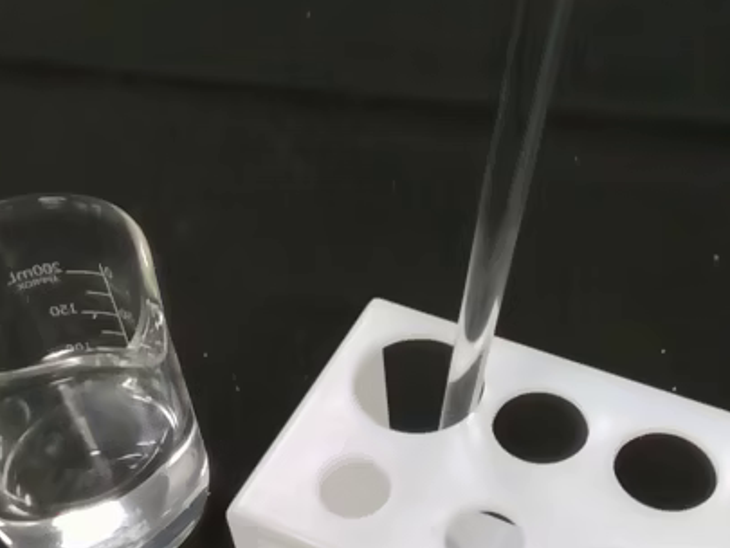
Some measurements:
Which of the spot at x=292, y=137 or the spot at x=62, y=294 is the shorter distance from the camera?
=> The spot at x=62, y=294
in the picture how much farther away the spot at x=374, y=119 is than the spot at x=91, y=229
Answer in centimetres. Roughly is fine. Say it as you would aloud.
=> Eighteen centimetres
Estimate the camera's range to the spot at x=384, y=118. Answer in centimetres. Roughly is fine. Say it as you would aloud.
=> Forty-eight centimetres
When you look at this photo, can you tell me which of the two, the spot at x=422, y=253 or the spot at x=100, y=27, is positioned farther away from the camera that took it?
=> The spot at x=100, y=27
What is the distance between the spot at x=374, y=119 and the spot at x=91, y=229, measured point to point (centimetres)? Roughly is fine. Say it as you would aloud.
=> Twenty centimetres
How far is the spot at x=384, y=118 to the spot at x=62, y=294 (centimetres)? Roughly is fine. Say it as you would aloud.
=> Twenty centimetres
